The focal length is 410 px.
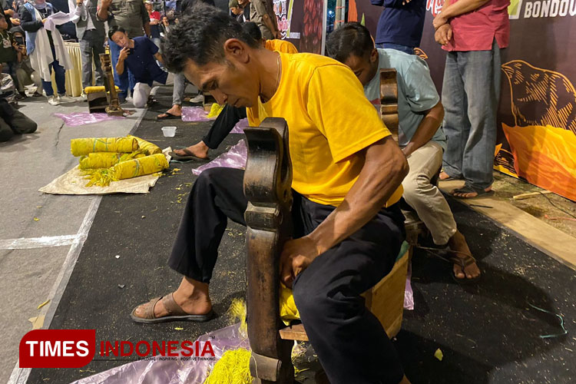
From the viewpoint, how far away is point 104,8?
6258 mm

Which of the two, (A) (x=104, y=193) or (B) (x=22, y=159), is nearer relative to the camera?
(A) (x=104, y=193)

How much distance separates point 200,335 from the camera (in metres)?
1.74

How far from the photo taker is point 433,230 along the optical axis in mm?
2066

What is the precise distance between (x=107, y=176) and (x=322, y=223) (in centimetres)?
273

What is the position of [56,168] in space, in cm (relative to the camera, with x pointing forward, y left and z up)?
(378, 214, 22)

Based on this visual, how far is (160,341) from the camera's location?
1.70m

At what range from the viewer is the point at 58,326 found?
1.79m

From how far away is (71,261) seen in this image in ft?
7.54

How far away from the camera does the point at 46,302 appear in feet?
6.39

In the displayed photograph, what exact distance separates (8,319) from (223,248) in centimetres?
109

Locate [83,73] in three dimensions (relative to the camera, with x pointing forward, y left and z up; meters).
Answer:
(7.07, 3.55, 2.06)

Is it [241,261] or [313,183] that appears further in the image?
[241,261]

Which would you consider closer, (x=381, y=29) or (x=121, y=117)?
(x=381, y=29)

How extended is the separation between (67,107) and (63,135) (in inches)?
76.9

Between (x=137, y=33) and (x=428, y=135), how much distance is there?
6.03 metres

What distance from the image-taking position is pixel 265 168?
101 cm

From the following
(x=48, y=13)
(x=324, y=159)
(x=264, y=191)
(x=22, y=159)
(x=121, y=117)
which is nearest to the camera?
(x=264, y=191)

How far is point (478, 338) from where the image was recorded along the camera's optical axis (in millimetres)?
1712

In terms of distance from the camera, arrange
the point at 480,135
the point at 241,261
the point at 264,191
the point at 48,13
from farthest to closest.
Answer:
the point at 48,13
the point at 480,135
the point at 241,261
the point at 264,191

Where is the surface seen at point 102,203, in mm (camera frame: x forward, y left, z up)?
(3053, 1388, -83)

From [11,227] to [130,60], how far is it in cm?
404

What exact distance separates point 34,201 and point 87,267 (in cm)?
125
